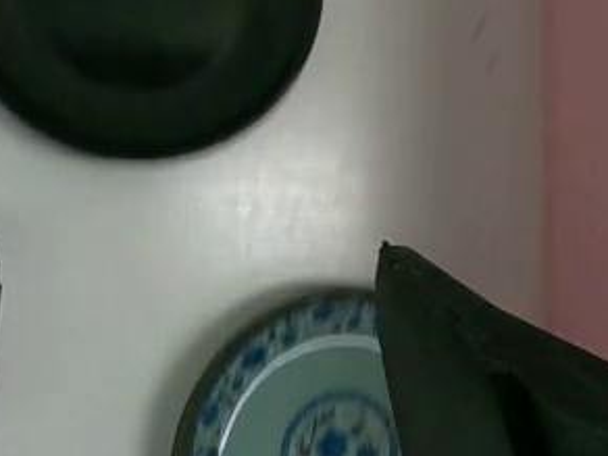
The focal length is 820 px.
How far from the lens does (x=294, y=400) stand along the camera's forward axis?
348mm

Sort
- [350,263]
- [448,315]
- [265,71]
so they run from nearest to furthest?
[448,315]
[265,71]
[350,263]

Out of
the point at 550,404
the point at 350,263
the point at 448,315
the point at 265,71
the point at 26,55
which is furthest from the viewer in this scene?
the point at 350,263

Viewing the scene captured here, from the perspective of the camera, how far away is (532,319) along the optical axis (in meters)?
0.39

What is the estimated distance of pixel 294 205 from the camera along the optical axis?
0.35 m

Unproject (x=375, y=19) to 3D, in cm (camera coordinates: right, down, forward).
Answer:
(3.1, -9.2, 35.8)

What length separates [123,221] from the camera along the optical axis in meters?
0.32

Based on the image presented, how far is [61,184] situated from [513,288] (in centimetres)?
20.7

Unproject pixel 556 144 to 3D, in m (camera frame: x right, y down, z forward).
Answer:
(0.114, -0.038, 0.379)

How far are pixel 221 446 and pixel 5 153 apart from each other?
14.7 cm

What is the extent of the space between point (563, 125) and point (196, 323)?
18.3cm

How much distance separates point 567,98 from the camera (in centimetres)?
36.9

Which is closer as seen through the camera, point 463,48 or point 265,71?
point 265,71

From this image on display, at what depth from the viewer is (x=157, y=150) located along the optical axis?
315mm

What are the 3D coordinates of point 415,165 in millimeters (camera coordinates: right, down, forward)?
(49, -28, 367)

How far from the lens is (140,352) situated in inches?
12.94

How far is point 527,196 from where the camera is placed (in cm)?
38.7

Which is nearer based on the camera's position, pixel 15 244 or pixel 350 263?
pixel 15 244

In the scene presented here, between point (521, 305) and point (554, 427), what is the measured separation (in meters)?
0.32

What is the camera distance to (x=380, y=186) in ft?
1.19

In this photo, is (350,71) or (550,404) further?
(350,71)

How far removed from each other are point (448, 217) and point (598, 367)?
0.923 feet

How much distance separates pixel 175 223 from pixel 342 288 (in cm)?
7.7
